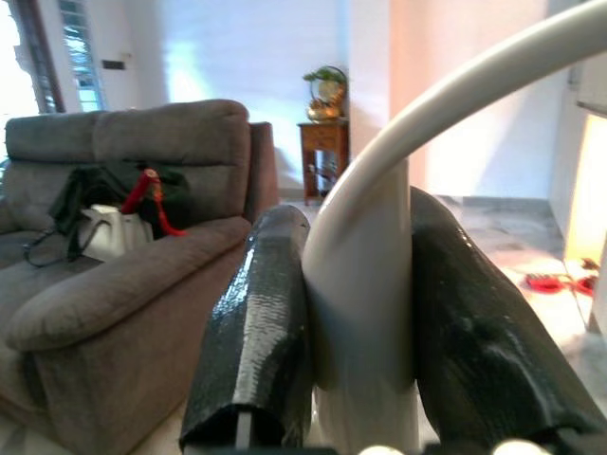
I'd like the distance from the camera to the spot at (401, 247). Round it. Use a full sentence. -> From where the picture was taken, the spot at (401, 247) is about 7 centimetres away.
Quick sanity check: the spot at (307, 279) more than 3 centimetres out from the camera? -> Yes
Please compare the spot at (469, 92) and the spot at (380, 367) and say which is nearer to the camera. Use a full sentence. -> When the spot at (469, 92) and the spot at (380, 367) are compared by distance to the camera, the closer is the spot at (380, 367).
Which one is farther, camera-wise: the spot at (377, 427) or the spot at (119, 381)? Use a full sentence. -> Comparing the spot at (119, 381) and the spot at (377, 427), the more distant object is the spot at (119, 381).
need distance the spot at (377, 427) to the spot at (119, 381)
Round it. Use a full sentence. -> The vector from the spot at (377, 427) to the spot at (119, 381) has a length of 96 centimetres.
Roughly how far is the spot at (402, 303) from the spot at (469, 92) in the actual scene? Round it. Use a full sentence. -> In the real scene, the spot at (402, 303) and the spot at (469, 92) are separated by 6 centimetres, point to point.
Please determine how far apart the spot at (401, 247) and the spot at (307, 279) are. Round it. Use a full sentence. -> The spot at (401, 247) and the spot at (307, 279) sit about 2 centimetres from each other.
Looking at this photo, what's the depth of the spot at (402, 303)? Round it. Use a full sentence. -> The spot at (402, 303) sits 7 centimetres from the camera.
